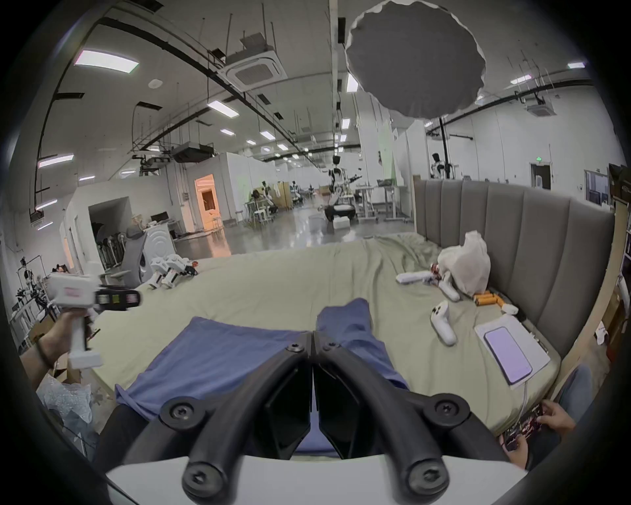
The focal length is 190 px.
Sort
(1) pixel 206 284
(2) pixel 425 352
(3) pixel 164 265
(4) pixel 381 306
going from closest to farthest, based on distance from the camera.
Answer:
(2) pixel 425 352 → (4) pixel 381 306 → (1) pixel 206 284 → (3) pixel 164 265

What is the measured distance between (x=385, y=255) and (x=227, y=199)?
24.174 feet

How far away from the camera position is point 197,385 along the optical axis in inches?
12.22

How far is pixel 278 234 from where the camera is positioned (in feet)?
13.432

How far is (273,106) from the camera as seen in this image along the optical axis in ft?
20.607

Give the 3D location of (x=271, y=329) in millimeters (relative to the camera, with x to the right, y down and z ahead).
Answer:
(-129, 224, 509)

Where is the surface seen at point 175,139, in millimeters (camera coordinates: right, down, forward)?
(-5718, -4633, 5278)

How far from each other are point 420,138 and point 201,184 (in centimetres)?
783.7

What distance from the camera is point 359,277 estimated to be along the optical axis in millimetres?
726

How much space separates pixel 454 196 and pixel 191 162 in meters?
8.903

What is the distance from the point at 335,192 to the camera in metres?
4.163

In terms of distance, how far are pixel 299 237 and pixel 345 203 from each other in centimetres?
156.3

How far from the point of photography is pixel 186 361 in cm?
38.2

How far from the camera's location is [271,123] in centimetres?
580.9

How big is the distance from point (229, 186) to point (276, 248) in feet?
16.750

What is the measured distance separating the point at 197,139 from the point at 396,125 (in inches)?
305.89

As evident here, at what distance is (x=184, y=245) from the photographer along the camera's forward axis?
16.361 feet

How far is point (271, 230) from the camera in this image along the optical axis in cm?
468.8

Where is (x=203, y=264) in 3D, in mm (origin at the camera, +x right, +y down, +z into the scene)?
(-817, 84, 1203)

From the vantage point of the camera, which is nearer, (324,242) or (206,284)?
(206,284)

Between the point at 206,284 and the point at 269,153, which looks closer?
the point at 206,284

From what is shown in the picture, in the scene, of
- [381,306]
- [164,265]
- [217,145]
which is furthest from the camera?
[217,145]

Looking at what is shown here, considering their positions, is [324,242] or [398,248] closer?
[398,248]
